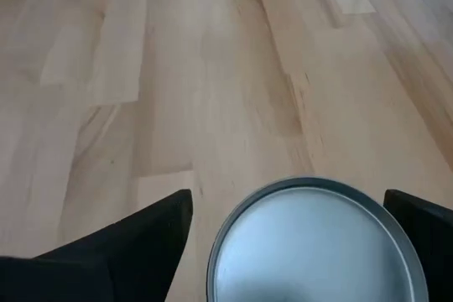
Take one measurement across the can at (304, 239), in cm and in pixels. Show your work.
Actual size ~ 6.4 cm
Edges: (216, 239), (408, 239)
Size in pixels = 408 - 216 = 192 px
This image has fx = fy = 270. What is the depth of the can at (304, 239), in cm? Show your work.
Distance = focal length * actual size / size in pixels = 270 * 6.4 / 192 = 9.0 cm
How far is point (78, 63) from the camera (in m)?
0.267
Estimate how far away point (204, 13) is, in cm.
31.7
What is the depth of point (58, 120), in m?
0.231
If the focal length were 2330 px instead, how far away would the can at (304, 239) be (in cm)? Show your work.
Distance = focal length * actual size / size in pixels = 2330 * 6.4 / 192 = 77.7 cm
